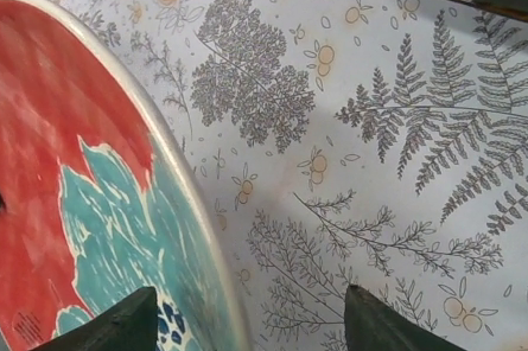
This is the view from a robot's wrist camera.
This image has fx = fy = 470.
Is the tool tip left of the plate @ x=103, y=218? Yes or no?
=> no
